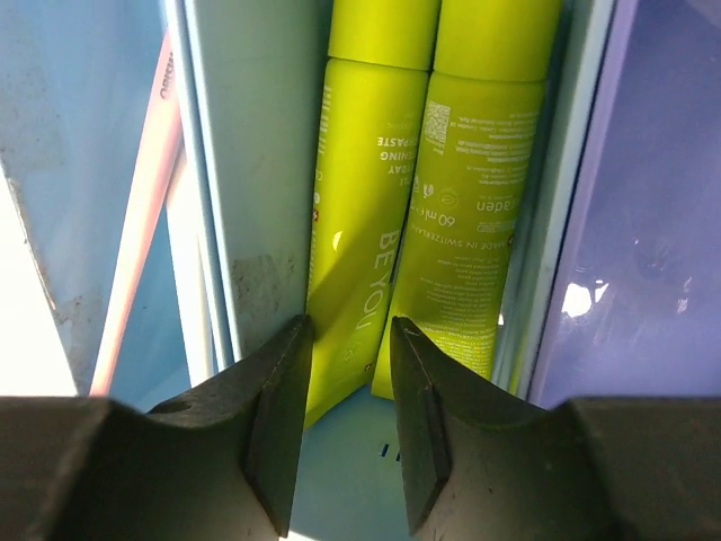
I want to know how far pixel (341, 89) is from the camera. 11.9 cm
how far is pixel (455, 521) from the slim pale pinkish stick at pixel (144, 220) in real life 13.1 cm
How far away from the viewer does the slim pale pinkish stick at pixel (144, 220) sit? 14.8 cm
Figure out whether pixel (374, 249) or pixel (455, 521) is nearer the camera. pixel (455, 521)
Could you check if pixel (32, 30) is closer to the camera than 20 cm? (Y/N) Y
